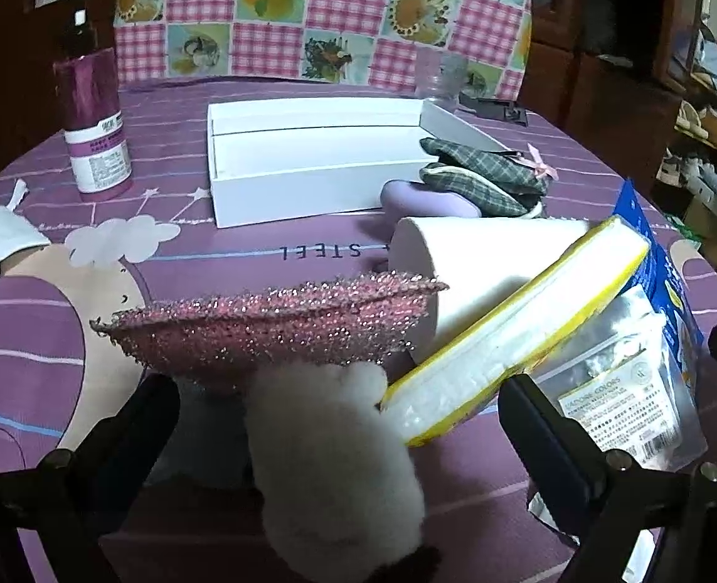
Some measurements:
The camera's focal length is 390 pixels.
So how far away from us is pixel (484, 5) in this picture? 49.0 cm.
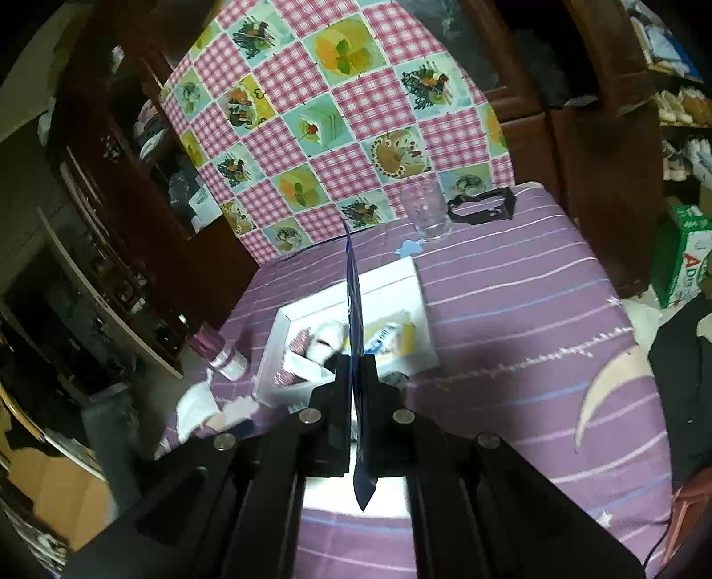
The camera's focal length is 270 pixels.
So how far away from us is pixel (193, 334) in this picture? 42.5 cm.
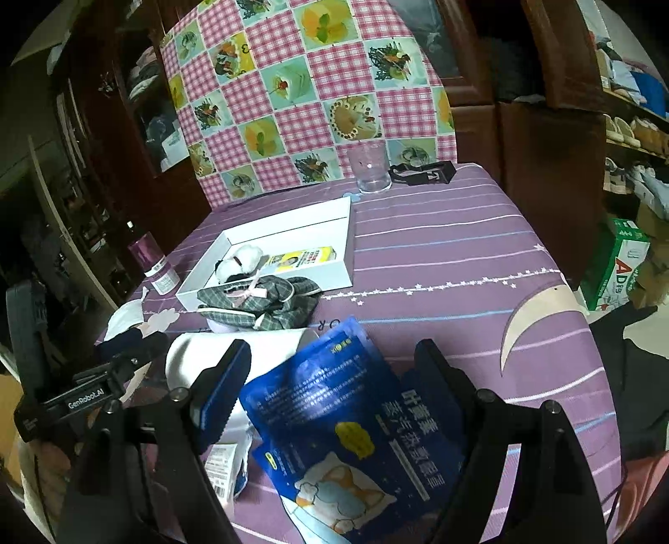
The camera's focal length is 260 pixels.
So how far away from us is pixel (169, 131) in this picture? 71.9 cm.
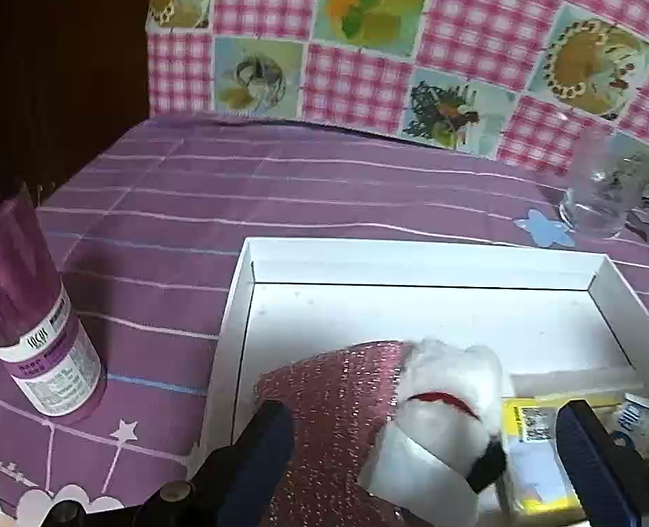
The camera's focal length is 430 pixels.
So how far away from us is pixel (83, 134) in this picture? 62.1 cm.
